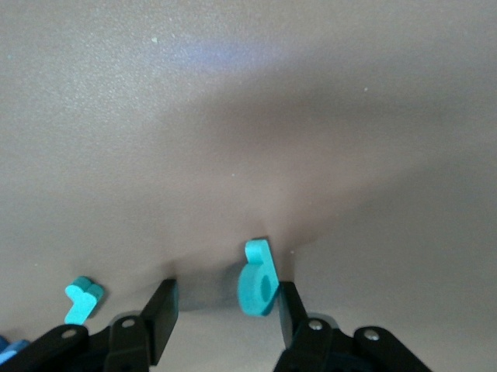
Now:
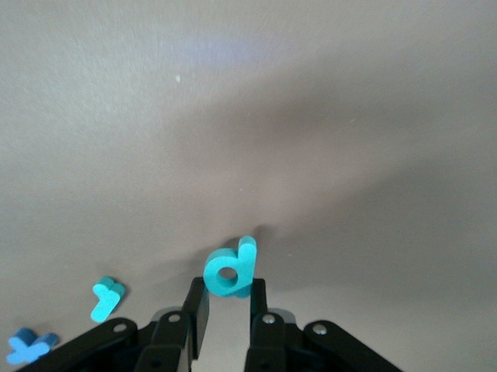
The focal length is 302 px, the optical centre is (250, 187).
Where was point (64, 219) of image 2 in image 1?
[32, 210]
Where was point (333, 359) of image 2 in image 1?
on the gripper
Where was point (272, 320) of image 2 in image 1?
on the gripper
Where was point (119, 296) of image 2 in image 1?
[96, 299]
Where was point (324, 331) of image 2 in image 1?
on the gripper
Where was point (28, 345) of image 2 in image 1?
out of view
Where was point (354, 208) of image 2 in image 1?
[373, 199]
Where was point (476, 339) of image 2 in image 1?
out of view
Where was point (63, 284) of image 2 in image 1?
[34, 284]
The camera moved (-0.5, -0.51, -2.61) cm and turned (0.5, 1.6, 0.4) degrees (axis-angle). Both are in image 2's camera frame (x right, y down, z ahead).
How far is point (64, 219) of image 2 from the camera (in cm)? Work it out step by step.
In image 1: (32, 210)
Lens distortion: small
Without the rotation = (32, 210) rotated by (-0.5, -1.6, -0.4) degrees = (19, 215)
Disparity in x = 19 - 64 = -45 px
Pixels from centre = 19 - 250 = -231 px
Depth = (focal length * move right - pixels from centre * move ahead) / disparity = (302 * (-0.5) - (-231) * (-2.61)) / (-45) = (-151 - 602.91) / (-45) = -753.91 / (-45) = 16.8 cm
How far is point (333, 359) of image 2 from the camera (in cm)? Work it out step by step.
In image 1: it moves with the camera, so can't triangulate
Depth ~ 9.6 cm
